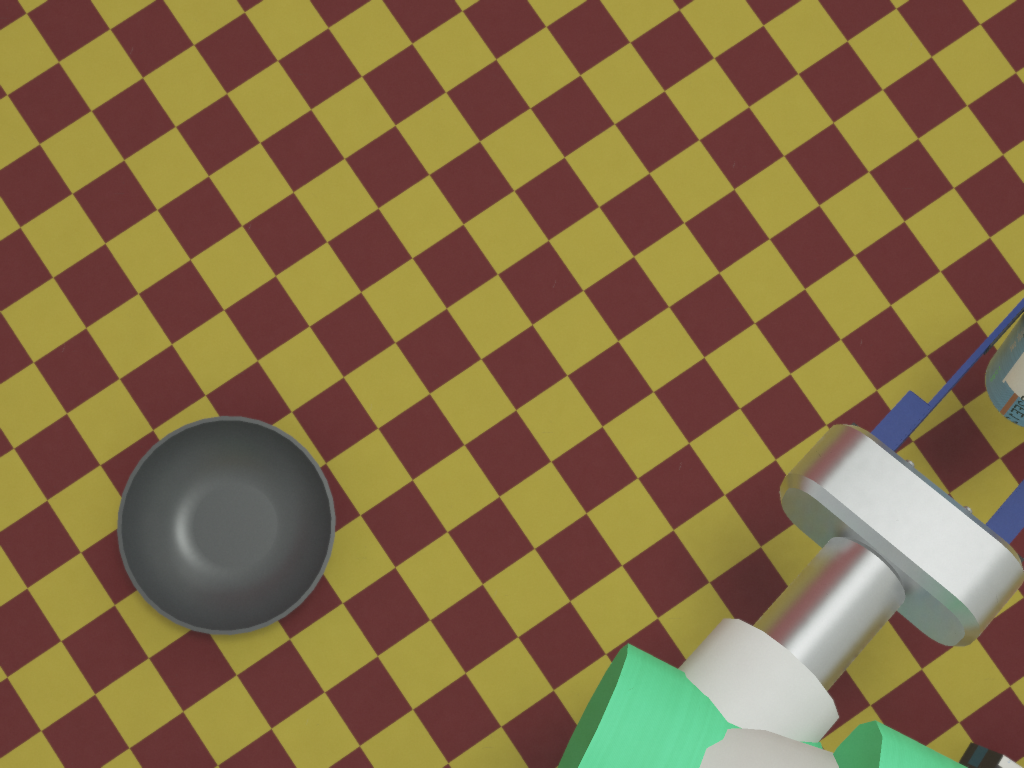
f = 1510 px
Set the gripper width for the bowl located at (226, 525): how wide is it in mm? Leave out the unit. 154
